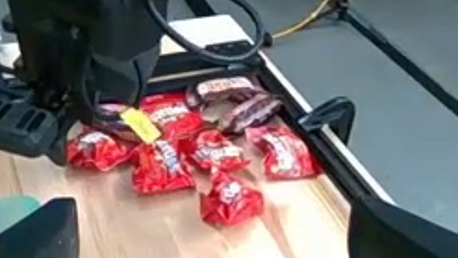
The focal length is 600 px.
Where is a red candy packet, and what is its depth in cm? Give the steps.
Position in the image: (288, 154)
Edge pixels: (269, 127), (295, 178)
Size in pixels = √((295 - 269)² + (178 - 127)²) = 57 px
Physical size ≈ 6.3 cm
Distance from the camera = focal length · physical size / size in pixels = 600 · 6.3 / 57 = 66.3 cm
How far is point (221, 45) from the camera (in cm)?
79.9
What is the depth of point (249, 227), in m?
0.573
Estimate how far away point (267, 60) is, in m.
0.773
